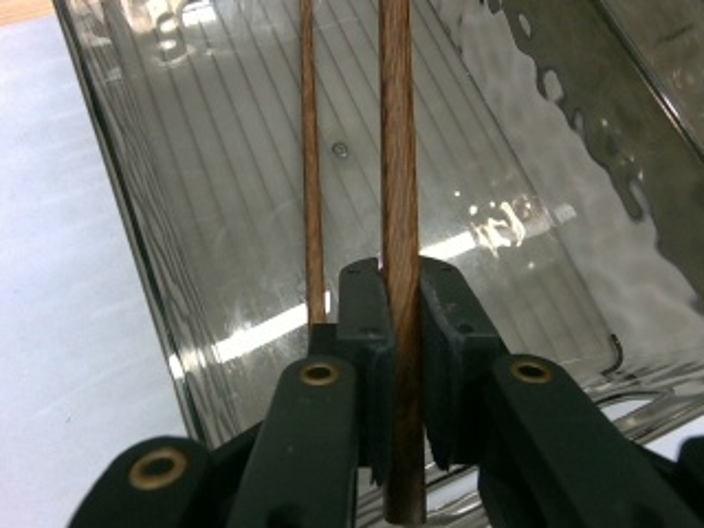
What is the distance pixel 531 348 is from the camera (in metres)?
0.188

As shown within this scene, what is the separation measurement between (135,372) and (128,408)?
0.012 meters

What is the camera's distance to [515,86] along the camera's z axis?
0.649 feet

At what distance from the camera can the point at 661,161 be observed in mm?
146

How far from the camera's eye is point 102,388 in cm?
17.1

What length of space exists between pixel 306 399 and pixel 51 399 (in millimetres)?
146

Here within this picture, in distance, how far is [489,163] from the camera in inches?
8.31

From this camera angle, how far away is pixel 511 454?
6.4 centimetres

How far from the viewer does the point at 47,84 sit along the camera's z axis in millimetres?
204

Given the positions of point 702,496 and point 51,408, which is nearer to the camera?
point 702,496

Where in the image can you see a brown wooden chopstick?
[397, 166]

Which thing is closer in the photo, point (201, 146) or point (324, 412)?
point (324, 412)

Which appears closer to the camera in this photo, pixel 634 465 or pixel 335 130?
pixel 634 465

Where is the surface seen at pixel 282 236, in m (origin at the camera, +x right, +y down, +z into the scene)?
(-0.028, -0.011, 0.192)

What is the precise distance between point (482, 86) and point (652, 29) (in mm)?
68

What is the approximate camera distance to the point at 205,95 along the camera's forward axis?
208 mm

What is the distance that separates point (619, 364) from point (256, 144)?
17.5 cm

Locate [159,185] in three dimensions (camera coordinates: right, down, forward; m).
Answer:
(-0.078, -0.032, 0.193)
